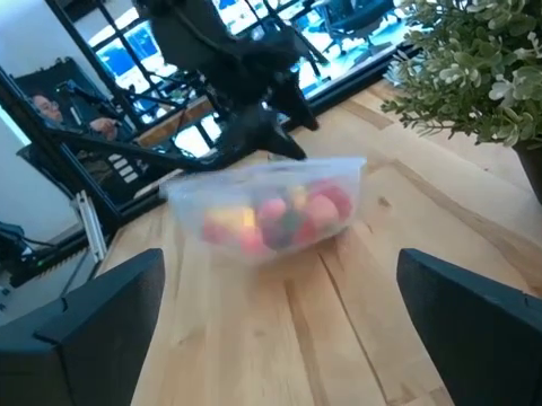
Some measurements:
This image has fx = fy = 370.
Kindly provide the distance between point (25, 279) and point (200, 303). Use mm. 608 mm
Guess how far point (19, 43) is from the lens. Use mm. 3388 mm
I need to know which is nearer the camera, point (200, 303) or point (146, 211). point (200, 303)
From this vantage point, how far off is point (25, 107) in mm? 641 mm
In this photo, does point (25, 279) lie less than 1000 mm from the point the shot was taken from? yes
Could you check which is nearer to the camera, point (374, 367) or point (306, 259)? point (374, 367)
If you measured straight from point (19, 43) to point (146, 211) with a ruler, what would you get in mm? 3735 mm
